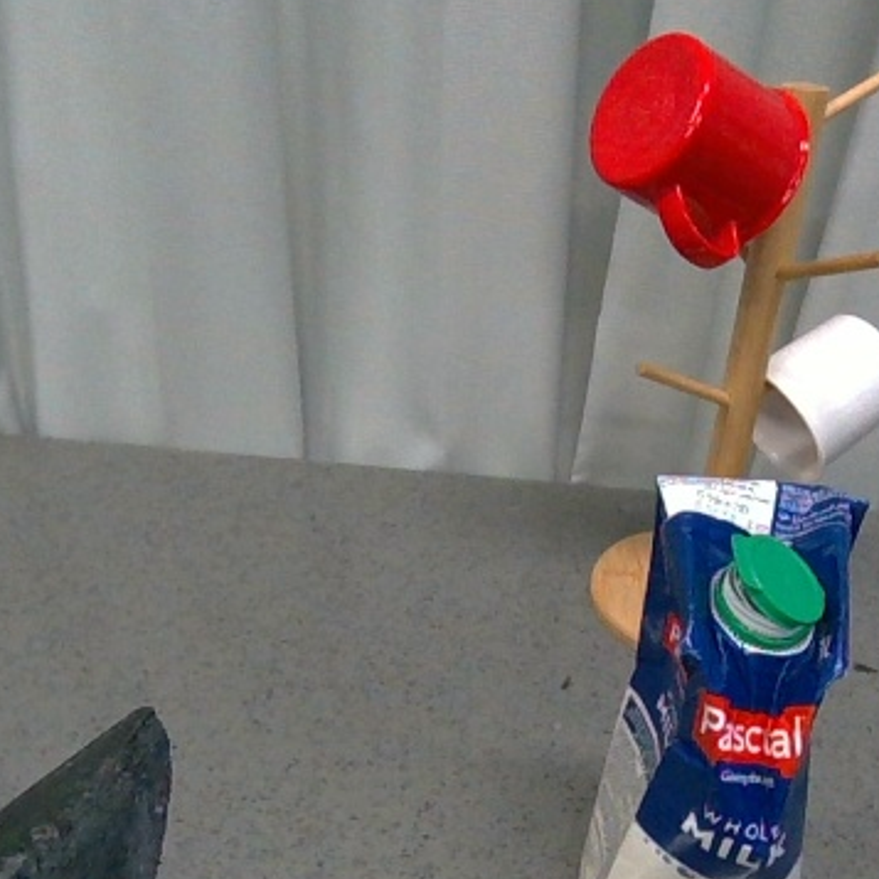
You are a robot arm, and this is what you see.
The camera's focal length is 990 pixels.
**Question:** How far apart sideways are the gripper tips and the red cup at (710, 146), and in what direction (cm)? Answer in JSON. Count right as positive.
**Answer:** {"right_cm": 8}

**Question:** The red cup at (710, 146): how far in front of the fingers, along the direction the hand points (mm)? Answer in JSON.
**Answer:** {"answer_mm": 353}

